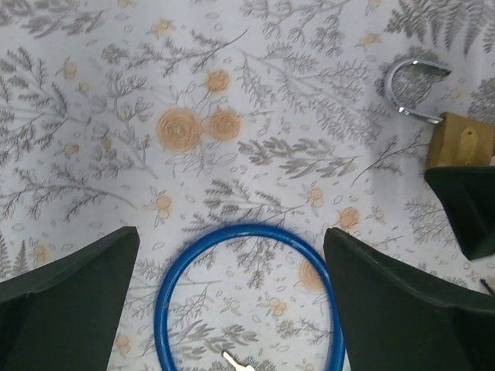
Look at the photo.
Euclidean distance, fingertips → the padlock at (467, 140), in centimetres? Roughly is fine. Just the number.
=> 27
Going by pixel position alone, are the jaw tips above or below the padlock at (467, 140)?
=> below
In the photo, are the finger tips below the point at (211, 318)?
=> no
